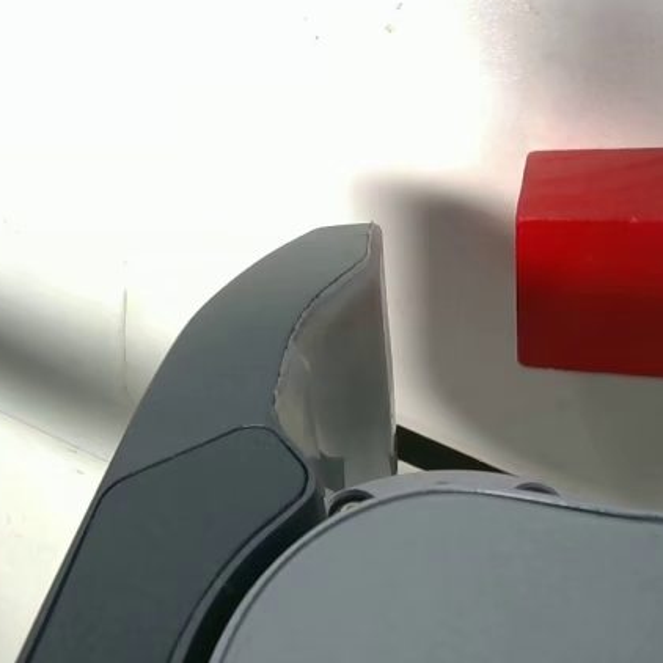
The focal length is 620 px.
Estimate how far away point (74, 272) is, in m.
0.23
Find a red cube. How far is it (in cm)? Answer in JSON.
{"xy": [618, 227], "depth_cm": 12.3}
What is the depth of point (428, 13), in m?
0.15
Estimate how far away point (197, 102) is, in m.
0.18
